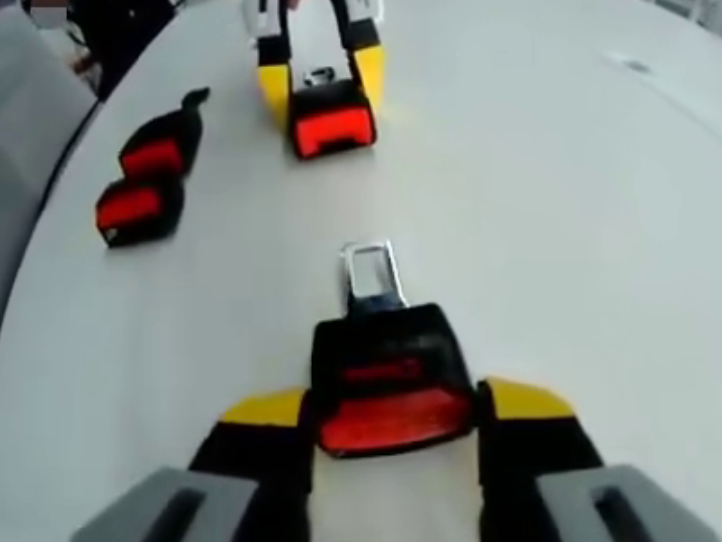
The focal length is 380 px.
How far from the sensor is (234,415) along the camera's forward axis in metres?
0.091

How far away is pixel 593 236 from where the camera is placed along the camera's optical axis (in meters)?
0.168

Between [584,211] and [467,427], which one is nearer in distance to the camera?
[467,427]

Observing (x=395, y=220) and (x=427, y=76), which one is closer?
(x=395, y=220)

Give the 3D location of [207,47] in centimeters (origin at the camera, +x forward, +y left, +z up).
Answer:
(43.8, 22.3, 30.5)

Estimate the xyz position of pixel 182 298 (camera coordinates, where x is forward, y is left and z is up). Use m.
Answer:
(0.171, 0.086, -0.015)

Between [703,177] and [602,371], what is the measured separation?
0.190 m

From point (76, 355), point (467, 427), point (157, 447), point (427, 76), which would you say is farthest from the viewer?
point (427, 76)

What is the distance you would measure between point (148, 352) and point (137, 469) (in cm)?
5.6

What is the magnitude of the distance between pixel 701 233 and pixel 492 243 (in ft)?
0.452

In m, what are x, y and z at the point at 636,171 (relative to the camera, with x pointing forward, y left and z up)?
(0.194, -0.179, 0.059)

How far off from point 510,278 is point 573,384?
0.056 m

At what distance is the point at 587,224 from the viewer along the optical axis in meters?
0.173

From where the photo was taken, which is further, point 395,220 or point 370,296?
point 395,220

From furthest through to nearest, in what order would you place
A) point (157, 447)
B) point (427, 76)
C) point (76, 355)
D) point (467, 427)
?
1. point (427, 76)
2. point (76, 355)
3. point (157, 447)
4. point (467, 427)

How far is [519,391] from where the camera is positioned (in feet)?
0.316

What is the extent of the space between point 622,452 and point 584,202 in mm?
135

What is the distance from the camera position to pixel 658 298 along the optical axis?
140 millimetres

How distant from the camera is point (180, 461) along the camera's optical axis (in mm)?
122

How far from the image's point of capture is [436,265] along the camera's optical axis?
0.554 feet

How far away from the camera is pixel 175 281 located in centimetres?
17.8

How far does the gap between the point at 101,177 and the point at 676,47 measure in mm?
759

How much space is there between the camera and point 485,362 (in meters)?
0.138
